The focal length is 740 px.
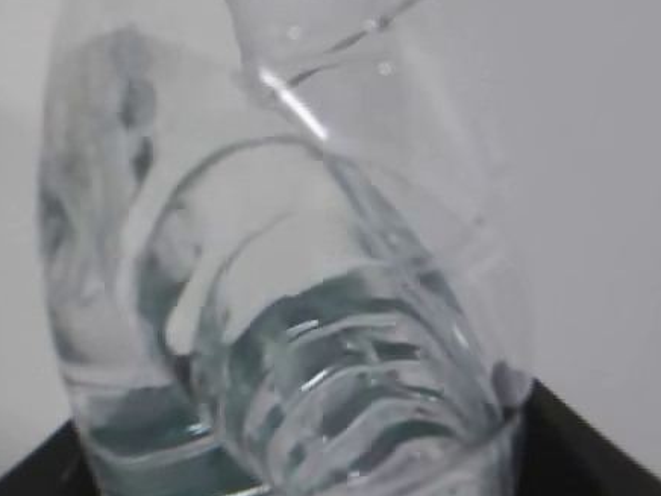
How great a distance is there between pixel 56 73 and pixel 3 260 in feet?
0.378

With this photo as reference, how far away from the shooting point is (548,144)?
0.367 metres

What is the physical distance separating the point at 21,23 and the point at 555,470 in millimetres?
354

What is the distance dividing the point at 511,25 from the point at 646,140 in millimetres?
97

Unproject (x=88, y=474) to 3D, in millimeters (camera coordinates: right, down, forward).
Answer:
(-29, 28, 91)

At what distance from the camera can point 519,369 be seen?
13.61 inches

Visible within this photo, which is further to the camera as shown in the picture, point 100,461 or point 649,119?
point 649,119

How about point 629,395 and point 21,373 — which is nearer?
point 21,373

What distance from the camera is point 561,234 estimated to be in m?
0.355

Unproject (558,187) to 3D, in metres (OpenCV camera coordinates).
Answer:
(0.110, -0.029, 0.359)

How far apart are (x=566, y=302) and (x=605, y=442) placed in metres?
0.266

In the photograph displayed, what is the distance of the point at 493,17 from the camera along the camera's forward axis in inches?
15.58

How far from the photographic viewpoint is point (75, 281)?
0.296 meters

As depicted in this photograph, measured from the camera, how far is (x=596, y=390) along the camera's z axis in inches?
13.10

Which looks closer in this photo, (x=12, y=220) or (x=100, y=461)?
(x=100, y=461)

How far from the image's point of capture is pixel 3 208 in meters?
0.299

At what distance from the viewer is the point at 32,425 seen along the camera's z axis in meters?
0.262
